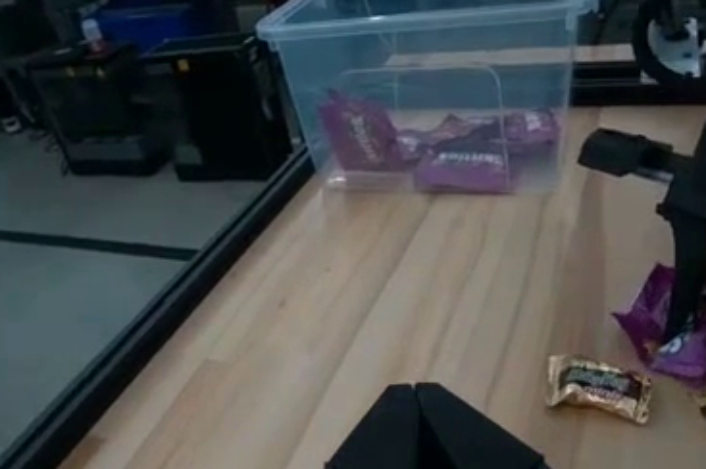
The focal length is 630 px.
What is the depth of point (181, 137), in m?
2.719
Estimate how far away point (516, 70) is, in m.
0.445
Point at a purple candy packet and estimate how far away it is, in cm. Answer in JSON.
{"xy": [678, 358], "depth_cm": 32.8}
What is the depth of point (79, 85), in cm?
270.4
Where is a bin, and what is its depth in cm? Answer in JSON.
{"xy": [426, 47], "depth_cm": 45.2}
